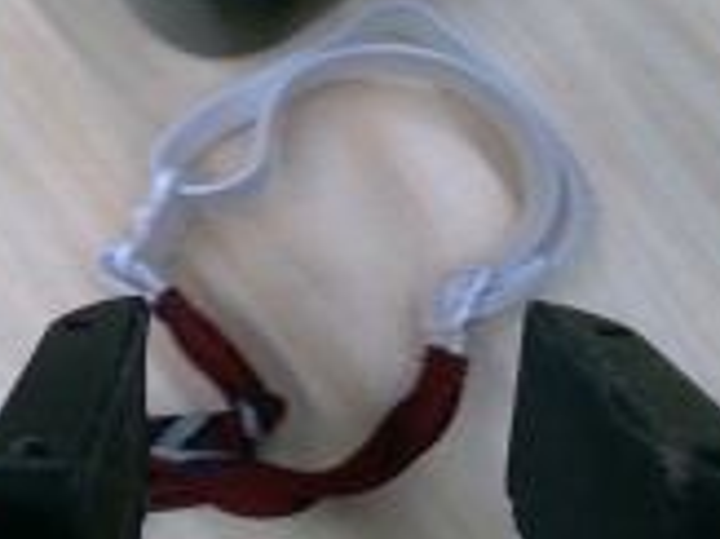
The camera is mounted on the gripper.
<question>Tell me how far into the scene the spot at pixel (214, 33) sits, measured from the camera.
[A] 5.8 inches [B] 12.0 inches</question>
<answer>A</answer>
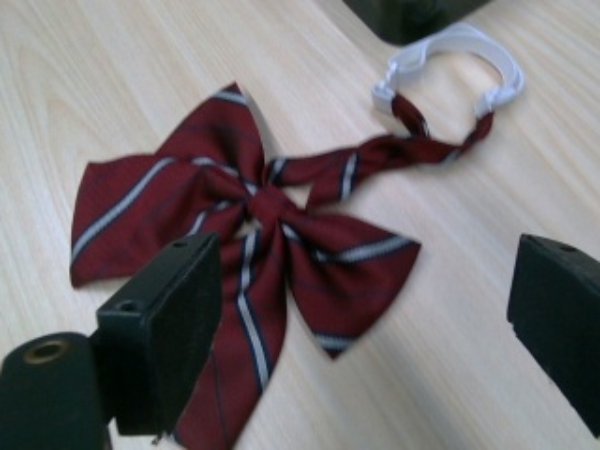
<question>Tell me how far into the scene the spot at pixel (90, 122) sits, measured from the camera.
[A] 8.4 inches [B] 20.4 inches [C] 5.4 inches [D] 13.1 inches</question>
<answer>A</answer>
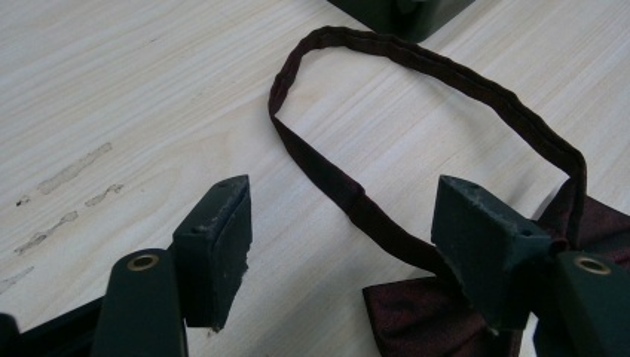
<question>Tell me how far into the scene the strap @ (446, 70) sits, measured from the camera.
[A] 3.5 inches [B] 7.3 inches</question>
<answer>B</answer>
